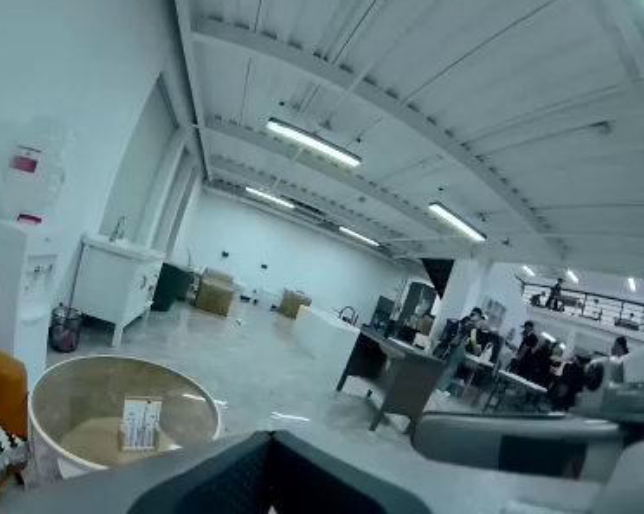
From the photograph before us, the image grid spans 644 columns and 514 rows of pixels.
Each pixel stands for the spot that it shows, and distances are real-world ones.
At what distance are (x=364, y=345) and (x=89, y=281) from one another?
8.241ft

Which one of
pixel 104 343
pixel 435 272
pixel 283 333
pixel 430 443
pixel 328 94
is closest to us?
pixel 430 443

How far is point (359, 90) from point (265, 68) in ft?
3.105

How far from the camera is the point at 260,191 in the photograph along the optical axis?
189.46 inches

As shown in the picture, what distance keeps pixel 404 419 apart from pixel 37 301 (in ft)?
9.040

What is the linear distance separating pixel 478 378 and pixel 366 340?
2.574 m

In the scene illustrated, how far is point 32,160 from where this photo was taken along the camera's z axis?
62.8 cm

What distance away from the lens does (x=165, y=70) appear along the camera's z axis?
201.2cm

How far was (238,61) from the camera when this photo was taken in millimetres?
2234

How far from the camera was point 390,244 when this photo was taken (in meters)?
5.447

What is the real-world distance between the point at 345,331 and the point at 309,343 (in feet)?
2.126

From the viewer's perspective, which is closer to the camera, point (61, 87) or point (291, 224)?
point (61, 87)

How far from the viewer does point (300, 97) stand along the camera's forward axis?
104.88 inches

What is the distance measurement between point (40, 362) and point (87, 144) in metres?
1.350

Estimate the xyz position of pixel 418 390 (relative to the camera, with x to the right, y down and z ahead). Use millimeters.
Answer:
(806, 1029, 1932)

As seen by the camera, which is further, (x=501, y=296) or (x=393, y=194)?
(x=501, y=296)

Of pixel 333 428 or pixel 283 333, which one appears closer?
pixel 333 428

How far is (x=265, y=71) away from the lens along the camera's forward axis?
234.4cm

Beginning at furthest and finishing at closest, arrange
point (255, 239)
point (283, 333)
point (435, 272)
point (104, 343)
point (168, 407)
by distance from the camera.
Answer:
point (435, 272), point (255, 239), point (283, 333), point (104, 343), point (168, 407)

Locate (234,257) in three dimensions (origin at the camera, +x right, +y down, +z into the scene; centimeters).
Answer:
(-160.7, -2.4, 468.1)

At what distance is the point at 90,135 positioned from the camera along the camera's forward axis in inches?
47.81

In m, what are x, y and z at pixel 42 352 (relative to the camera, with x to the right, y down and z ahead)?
(-1.342, 0.428, 0.763)

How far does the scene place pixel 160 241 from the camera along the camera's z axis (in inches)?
152.59
